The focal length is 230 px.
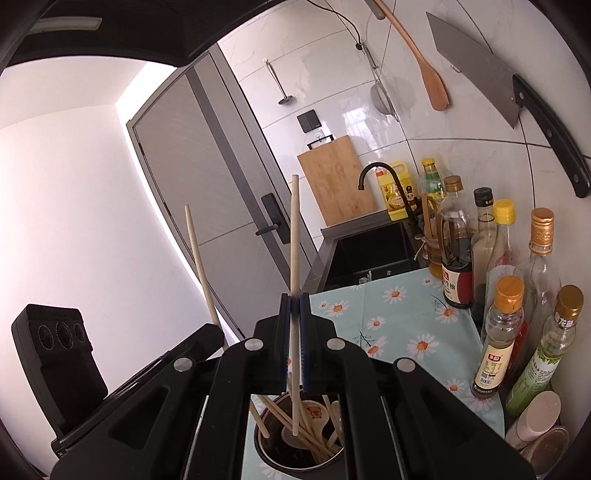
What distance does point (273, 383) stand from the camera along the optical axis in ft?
0.224

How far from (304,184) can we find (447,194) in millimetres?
774

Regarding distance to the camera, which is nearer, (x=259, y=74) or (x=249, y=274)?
(x=259, y=74)

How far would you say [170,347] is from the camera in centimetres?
124.2

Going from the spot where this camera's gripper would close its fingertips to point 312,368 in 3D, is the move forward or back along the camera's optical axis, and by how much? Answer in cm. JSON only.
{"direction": "back", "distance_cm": 5.6}

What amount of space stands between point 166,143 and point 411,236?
4.698 ft

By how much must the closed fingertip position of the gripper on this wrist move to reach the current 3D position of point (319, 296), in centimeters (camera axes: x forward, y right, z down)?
(53.1, 7.6, 11.7)

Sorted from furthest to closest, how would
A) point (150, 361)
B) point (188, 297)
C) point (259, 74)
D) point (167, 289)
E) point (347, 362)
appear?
point (188, 297) > point (167, 289) > point (150, 361) > point (259, 74) > point (347, 362)

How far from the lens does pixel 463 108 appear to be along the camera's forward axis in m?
0.243

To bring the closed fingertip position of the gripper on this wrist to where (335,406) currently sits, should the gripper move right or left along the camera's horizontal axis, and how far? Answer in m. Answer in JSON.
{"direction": "right", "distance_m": 0.045}

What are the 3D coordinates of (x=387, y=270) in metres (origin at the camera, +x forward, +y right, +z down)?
(0.941, 0.418, 0.112)

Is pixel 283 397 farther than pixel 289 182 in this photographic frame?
No

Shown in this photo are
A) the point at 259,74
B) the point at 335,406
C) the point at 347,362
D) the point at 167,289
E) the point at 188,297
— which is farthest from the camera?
the point at 188,297

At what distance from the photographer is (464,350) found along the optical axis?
27.5 cm

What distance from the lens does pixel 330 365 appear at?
0.246 feet

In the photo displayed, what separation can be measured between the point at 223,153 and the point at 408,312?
3.680ft

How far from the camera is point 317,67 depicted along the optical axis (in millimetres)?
773

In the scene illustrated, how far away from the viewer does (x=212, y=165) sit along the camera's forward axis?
3.805 ft

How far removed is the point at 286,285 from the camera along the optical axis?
1367 mm

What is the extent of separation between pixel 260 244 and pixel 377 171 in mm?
750

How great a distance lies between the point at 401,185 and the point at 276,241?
0.722 meters

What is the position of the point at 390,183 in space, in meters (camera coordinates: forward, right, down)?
(0.863, 0.405, -0.258)

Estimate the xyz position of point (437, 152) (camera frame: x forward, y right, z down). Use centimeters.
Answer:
(48.9, 39.3, -25.3)

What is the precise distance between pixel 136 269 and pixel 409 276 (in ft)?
4.812

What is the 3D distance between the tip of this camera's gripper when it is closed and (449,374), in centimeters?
32.8

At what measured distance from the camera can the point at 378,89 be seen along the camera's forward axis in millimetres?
662
